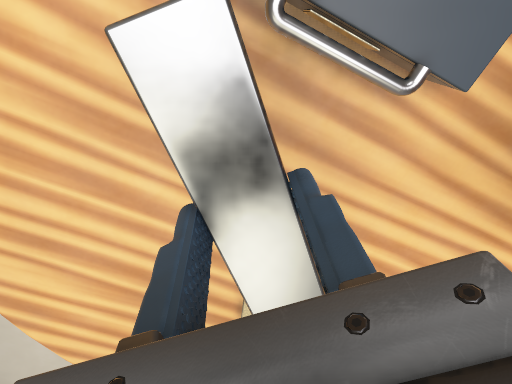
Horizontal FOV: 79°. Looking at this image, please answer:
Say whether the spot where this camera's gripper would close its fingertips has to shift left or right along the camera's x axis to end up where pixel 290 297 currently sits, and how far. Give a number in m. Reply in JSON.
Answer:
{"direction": "right", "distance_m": 0.023}

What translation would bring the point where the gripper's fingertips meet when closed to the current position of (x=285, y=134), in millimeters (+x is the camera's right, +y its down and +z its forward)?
(33, -62, 152)

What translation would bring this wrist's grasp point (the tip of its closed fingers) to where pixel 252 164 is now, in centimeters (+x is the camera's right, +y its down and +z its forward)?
(0.2, -1.7, -2.2)

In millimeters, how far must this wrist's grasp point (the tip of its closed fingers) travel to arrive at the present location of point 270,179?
23

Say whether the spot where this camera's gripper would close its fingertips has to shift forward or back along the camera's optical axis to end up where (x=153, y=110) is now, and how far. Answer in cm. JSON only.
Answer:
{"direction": "back", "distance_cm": 3.6}

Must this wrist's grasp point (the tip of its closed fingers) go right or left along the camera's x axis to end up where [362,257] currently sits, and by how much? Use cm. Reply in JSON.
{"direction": "right", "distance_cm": 3.4}

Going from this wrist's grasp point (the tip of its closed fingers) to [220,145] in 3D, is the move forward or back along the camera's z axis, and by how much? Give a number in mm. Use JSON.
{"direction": "back", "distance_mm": 27}

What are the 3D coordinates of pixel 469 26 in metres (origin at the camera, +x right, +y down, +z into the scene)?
(0.142, -0.110, 0.207)

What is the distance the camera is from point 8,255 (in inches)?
14.04

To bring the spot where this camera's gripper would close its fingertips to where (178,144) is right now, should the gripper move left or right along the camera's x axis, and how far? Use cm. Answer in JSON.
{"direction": "left", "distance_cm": 2.8}

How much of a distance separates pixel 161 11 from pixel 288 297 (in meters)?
0.15

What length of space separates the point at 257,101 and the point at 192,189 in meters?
0.05

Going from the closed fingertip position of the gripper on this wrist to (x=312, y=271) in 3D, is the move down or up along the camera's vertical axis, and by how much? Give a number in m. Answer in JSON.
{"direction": "down", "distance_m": 0.037}

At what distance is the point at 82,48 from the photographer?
25.9cm

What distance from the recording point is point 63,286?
1.262ft

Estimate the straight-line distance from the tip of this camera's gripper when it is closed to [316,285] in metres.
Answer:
0.06

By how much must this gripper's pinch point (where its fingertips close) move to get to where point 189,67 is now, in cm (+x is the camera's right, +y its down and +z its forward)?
(-2.0, -5.0, -4.2)

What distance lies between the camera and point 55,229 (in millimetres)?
344

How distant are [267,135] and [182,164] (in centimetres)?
3.7

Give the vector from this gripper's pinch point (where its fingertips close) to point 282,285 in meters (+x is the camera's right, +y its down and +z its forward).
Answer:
(0.018, 0.045, 0.014)
